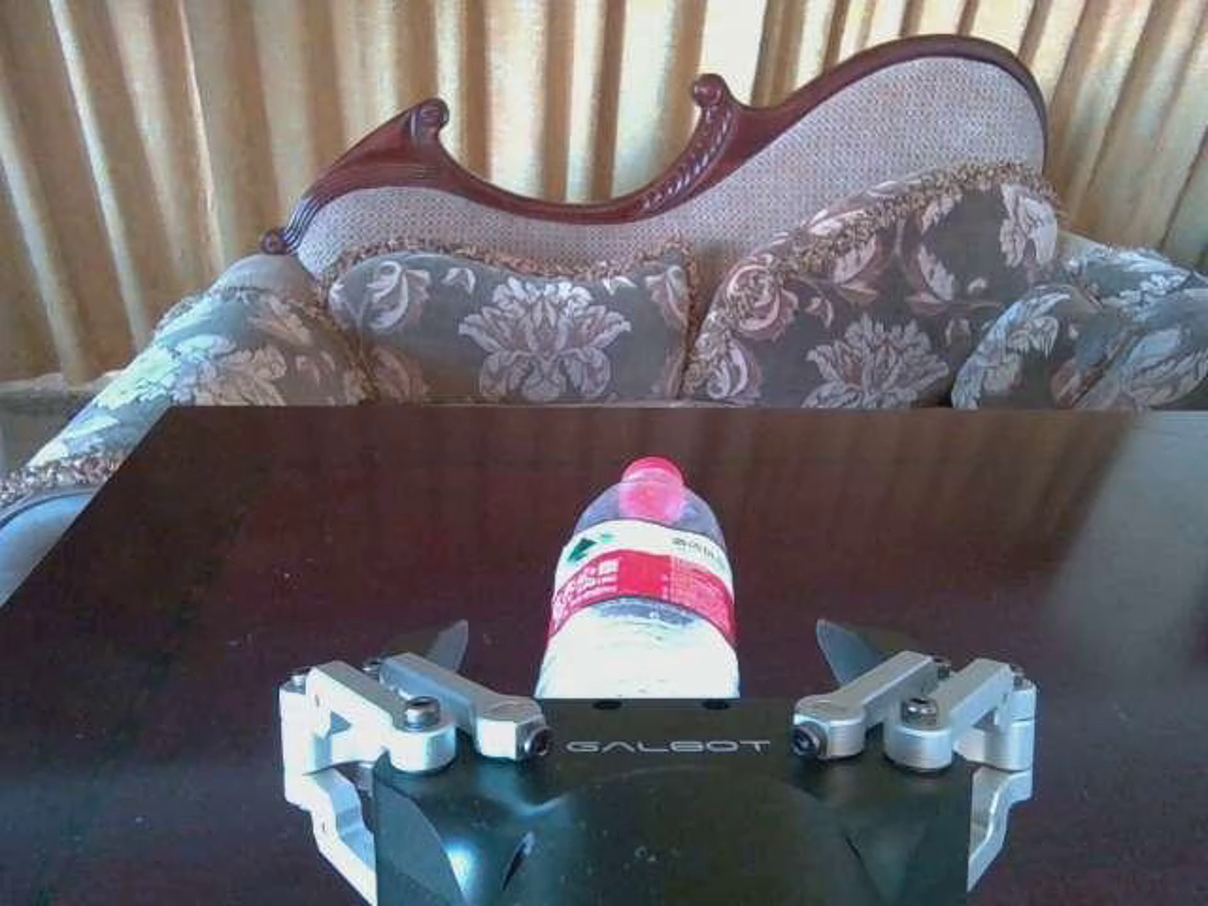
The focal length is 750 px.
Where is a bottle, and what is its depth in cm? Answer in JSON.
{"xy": [644, 627], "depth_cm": 23.9}
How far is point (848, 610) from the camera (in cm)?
33.8
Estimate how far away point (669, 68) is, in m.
1.948
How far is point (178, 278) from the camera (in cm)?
204.0
